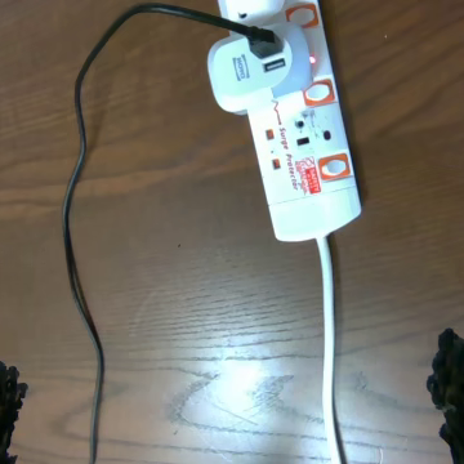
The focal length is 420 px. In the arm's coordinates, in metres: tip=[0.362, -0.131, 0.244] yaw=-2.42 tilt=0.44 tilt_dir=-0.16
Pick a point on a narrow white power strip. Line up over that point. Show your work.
Narrow white power strip: at (279, 88)
Where the gripper would land: (299, 244)
Offset right in the picture ≈ -0.011 m
Offset up in the picture ≈ 0.109 m
Picture right, in the arm's axes = (cos(yaw), sin(yaw)) = (cos(-2.42), sin(-2.42)) = (-0.751, -0.661)
Picture up, in the arm's axes = (-sin(yaw), cos(yaw)) = (0.661, -0.751)
Move = offset right · picture right + offset up · picture up = -0.011 · (-0.751, -0.661) + 0.109 · (0.661, -0.751) = (0.080, -0.075) m
Goal = tip + move = (0.362, -0.131) + (0.080, -0.075) = (0.442, -0.206) m
Distance to move = √(0.080² + (-0.075)²) = 0.110 m
Lined up before the move (within 0.02 m)? 0.110 ≥ 0.02, so no
